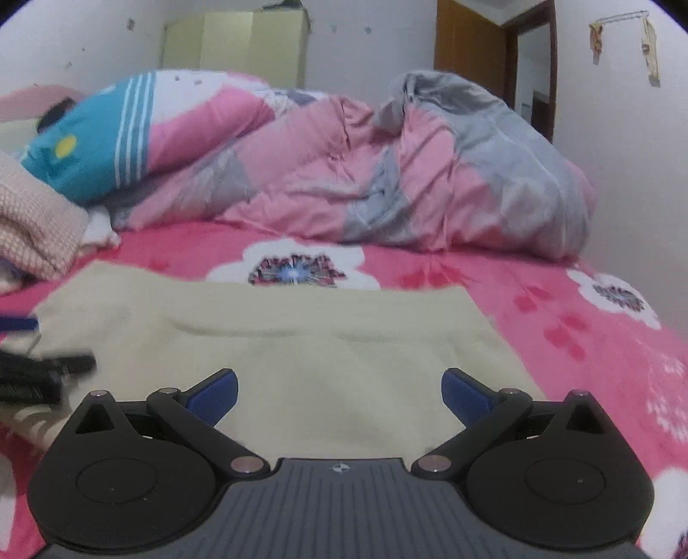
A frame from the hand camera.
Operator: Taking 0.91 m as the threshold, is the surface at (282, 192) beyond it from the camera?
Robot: No.
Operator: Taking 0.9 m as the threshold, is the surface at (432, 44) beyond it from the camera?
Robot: Yes.
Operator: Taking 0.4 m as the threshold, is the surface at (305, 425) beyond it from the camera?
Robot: No.
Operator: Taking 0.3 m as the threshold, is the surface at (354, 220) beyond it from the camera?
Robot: Yes.
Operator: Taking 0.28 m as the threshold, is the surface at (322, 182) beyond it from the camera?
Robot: Yes.
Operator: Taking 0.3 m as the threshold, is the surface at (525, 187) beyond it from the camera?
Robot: Yes.
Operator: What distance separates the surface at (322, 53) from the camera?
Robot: I'd say 1.980 m.
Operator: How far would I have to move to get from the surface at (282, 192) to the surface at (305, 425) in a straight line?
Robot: Somewhere around 0.508 m.
